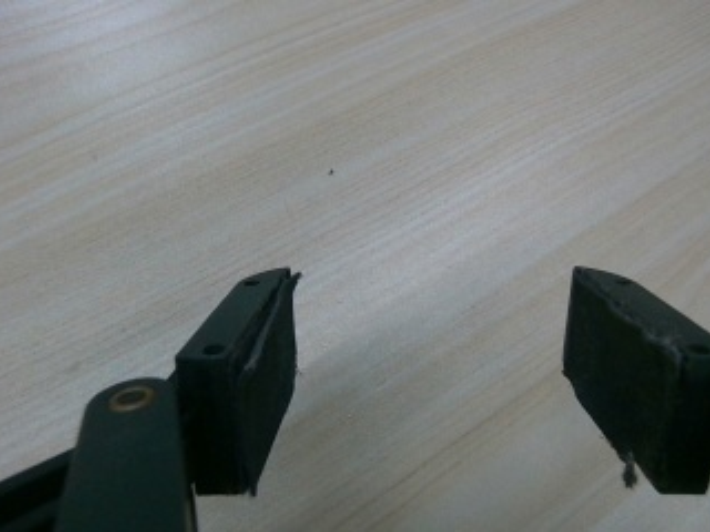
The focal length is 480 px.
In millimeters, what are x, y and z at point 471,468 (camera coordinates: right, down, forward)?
(30, 52, 120)

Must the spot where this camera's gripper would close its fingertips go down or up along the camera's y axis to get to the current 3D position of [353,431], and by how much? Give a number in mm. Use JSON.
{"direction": "down", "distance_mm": 35}

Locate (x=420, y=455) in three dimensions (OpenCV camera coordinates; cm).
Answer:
(1.7, 4.8, 12.1)

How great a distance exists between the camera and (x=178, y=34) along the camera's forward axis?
16.8cm

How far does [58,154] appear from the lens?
15.2 cm

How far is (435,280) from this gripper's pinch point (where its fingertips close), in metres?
0.026

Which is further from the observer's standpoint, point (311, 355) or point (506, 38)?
point (506, 38)

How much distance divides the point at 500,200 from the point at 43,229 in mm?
134

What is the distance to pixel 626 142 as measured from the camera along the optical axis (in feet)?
0.508

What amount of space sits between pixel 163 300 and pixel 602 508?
12.7cm

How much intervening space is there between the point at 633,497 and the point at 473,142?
0.364ft

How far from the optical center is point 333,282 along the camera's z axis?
0.137 meters

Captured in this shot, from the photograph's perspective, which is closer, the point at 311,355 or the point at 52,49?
the point at 311,355

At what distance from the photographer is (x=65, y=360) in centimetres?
13.0

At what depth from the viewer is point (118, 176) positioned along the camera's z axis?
0.149 meters

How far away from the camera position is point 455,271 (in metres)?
0.139

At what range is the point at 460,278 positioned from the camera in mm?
138

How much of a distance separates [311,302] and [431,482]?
56 millimetres

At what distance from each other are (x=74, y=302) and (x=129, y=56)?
0.278ft

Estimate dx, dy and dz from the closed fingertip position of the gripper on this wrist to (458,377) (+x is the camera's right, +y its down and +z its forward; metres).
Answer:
(0.009, 0.023, 0.015)

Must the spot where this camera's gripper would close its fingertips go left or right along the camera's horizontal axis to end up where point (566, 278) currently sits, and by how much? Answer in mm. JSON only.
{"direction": "right", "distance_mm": 44}

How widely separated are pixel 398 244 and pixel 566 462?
74 mm

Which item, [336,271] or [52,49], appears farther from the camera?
[52,49]

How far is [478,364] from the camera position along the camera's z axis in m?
0.129

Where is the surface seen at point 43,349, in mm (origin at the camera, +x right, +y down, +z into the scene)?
(-80, 22, 131)
